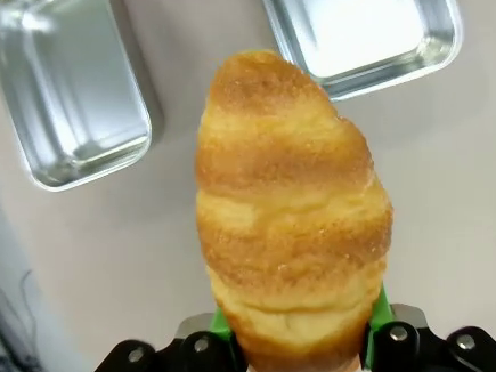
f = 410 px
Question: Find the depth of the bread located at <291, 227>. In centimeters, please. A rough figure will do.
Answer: About 10 centimeters.

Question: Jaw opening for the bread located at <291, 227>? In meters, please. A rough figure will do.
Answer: Approximately 0.05 meters.

